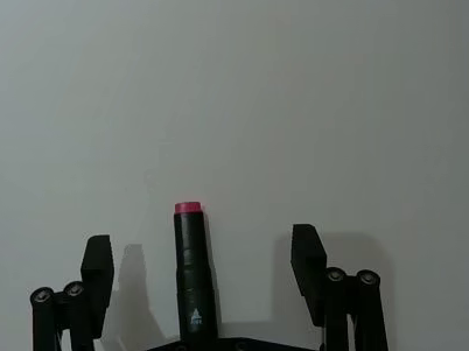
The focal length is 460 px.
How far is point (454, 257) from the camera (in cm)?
21.7
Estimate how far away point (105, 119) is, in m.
0.25
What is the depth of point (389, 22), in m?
0.27
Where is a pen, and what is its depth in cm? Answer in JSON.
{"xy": [191, 265], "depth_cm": 19.9}
